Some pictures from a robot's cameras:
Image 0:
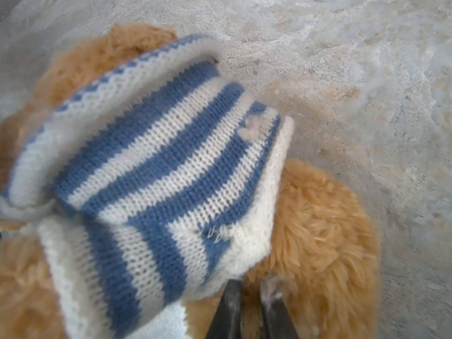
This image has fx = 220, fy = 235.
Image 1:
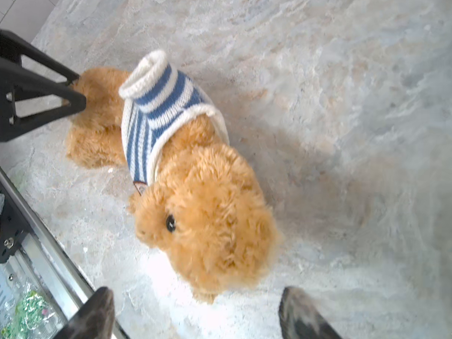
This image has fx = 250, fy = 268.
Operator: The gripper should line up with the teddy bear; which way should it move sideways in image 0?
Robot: right
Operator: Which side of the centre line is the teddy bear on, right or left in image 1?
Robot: left
